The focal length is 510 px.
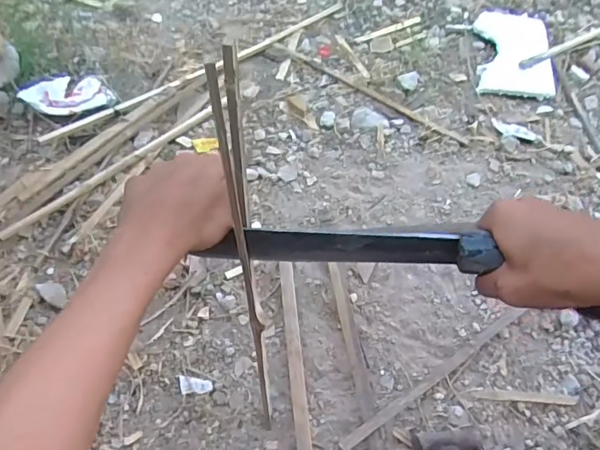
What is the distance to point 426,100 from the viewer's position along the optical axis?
101.6 centimetres

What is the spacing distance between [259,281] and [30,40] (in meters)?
0.714

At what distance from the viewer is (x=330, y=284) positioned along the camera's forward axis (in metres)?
0.796

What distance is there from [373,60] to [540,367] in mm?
680

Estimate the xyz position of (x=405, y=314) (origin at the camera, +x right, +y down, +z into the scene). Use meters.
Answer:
(0.162, 0.138, 0.778)

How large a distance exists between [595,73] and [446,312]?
2.221 ft

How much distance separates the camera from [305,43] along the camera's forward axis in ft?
3.630

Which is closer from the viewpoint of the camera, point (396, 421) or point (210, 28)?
point (396, 421)

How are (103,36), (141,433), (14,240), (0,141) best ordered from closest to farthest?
(141,433)
(14,240)
(0,141)
(103,36)

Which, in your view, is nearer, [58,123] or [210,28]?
[58,123]

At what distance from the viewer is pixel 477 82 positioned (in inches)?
41.38

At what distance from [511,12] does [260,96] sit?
0.626m

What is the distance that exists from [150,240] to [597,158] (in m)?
0.887

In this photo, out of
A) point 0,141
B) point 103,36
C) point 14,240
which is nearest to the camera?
point 14,240

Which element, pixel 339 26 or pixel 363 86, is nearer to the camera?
pixel 363 86

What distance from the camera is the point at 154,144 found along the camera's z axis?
0.919 metres

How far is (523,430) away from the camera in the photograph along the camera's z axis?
2.236 ft

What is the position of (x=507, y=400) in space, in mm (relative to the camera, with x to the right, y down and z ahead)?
(283, 240, 694)

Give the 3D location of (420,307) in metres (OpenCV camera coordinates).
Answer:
(0.186, 0.127, 0.783)

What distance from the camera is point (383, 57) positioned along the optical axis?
3.544 ft

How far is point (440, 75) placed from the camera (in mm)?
1064

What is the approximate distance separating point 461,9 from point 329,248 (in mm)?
954

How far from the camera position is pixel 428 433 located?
2.130 feet
